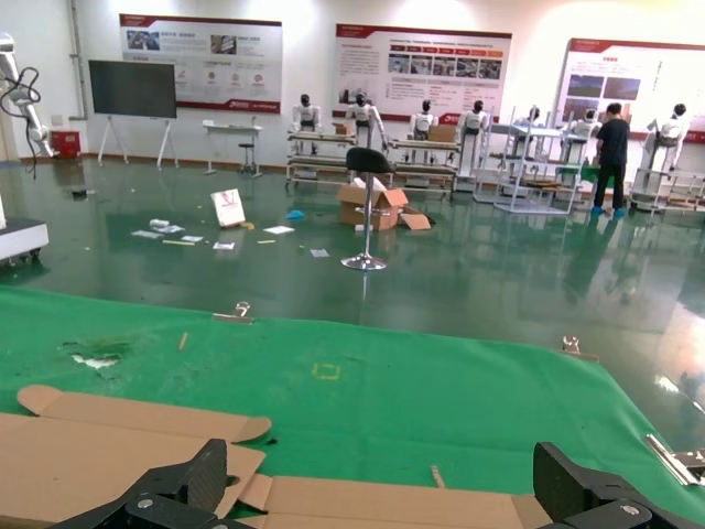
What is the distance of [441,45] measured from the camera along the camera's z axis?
492.0 centimetres

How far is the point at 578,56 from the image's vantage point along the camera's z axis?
461.3 centimetres

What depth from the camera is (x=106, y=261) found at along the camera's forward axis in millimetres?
2987

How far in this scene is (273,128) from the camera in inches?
219.41

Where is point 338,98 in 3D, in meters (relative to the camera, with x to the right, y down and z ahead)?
(-0.199, -2.078, 5.308)

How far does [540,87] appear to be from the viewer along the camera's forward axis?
192.47 inches

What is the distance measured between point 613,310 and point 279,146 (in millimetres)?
4380

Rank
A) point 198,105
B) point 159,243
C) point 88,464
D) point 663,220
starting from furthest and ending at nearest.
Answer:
1. point 198,105
2. point 663,220
3. point 159,243
4. point 88,464

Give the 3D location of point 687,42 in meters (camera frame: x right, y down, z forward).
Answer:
(3.535, -2.387, 4.535)

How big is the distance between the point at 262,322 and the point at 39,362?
327mm

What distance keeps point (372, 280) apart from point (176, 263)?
4.579 feet

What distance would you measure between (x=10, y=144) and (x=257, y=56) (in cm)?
278.9

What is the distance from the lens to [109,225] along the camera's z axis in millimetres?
3706

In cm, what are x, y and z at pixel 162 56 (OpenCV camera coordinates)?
(-241.1, -263.9, 535.9)

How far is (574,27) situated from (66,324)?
557.5cm

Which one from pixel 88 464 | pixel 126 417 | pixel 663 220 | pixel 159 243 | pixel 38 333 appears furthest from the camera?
pixel 663 220

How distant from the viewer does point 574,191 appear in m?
4.809

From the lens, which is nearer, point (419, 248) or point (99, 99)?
point (419, 248)

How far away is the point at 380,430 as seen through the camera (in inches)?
20.35

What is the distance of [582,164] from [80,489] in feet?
17.138

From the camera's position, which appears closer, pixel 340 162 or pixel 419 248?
pixel 419 248

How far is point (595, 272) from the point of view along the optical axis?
3.189 metres

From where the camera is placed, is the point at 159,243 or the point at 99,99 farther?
the point at 99,99
